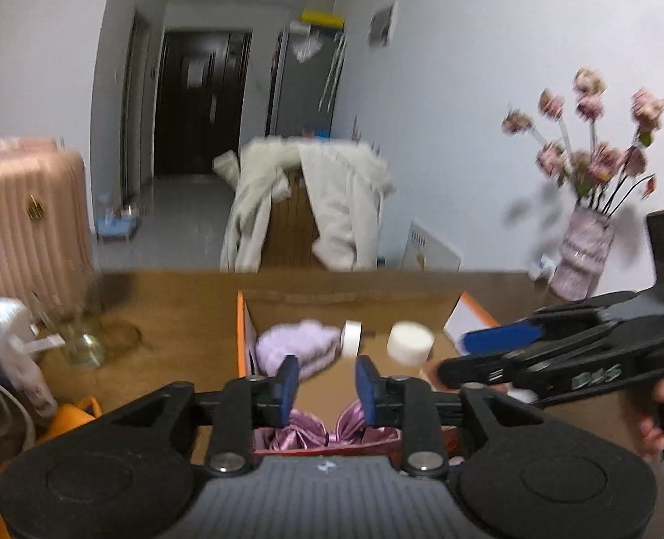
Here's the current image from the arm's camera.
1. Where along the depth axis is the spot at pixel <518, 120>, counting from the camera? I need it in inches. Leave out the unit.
27.4
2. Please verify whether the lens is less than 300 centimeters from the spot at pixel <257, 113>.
No.
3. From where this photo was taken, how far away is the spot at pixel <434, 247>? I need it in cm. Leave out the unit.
146.2
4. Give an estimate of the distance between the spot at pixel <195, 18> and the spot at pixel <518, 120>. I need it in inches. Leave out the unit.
176.2
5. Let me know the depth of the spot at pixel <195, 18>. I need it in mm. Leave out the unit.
3254
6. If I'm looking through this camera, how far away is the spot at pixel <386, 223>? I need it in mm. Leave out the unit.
1926
